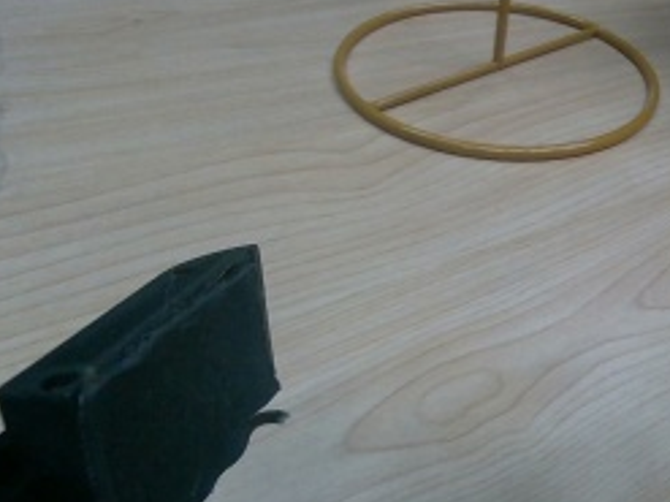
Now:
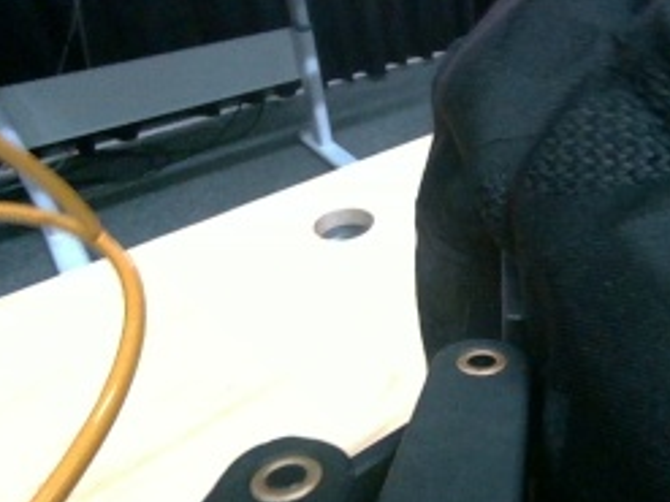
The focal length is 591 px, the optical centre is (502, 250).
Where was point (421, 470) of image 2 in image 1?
on the gripper
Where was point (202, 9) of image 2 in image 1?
out of view
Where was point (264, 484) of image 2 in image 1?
on the gripper
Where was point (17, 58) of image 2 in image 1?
out of view
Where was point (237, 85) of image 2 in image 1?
out of view
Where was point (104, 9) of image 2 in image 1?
out of view
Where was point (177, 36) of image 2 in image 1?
out of view
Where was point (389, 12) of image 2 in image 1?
out of view
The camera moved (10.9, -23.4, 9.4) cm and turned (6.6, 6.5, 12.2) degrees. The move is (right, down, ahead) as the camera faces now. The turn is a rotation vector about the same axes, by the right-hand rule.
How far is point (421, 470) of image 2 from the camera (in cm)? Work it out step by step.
In image 1: it moves with the camera, so can't triangulate
Depth by eye ≈ 6.1 cm
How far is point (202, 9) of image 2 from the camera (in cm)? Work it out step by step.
In image 1: out of view, so can't triangulate
Depth by eye ≈ 181.7 cm
